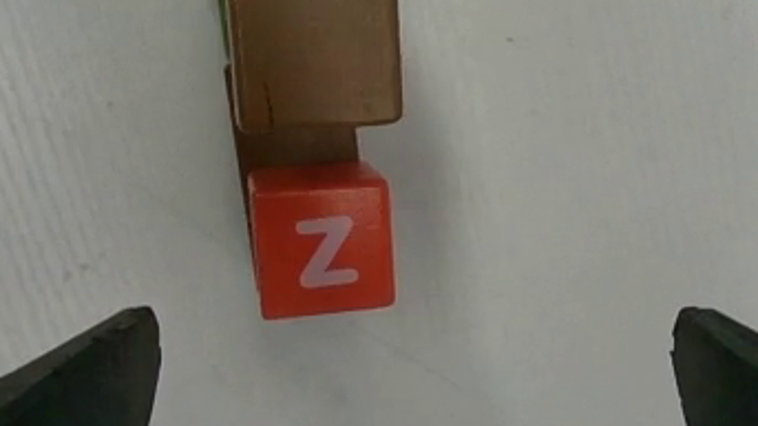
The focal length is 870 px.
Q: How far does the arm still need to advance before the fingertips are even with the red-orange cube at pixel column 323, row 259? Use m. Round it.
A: It's 0.03 meters.
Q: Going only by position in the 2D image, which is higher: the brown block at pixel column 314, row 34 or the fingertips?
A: The brown block at pixel column 314, row 34 is higher in the 2D image.
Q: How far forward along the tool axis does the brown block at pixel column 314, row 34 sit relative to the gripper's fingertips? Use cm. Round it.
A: 4 centimeters.
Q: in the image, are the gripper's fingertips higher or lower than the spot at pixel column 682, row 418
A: The gripper's fingertips are higher in the image.
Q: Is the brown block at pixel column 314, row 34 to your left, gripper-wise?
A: yep
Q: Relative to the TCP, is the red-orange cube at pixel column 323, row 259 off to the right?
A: nope
